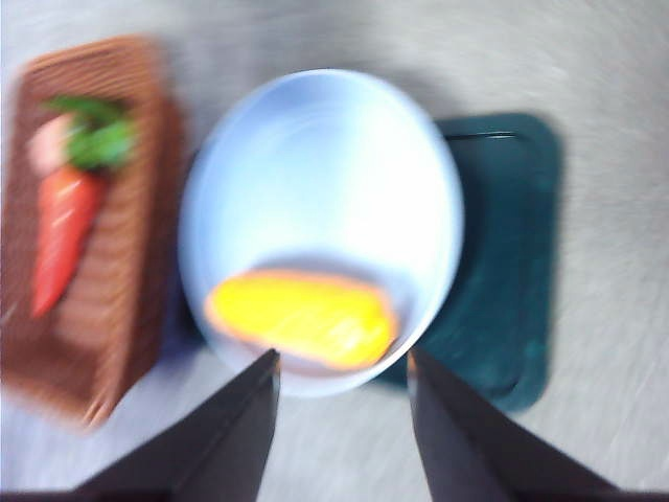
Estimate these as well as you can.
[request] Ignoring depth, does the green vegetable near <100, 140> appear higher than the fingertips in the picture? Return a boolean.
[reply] True.
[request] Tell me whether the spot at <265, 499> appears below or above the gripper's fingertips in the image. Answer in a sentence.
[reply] The spot at <265, 499> appears below the gripper's fingertips in the image.
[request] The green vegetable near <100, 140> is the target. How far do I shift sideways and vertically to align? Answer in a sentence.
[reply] The horizontal and vertical correction to target the green vegetable near <100, 140> is 7.6 inches left and 0.7 inches up.
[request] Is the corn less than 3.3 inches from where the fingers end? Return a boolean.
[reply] False
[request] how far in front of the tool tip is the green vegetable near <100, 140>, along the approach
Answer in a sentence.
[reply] Along the gripper's pointing direction, the green vegetable near <100, 140> lies ahead of the fingertips by 10.9 inches.
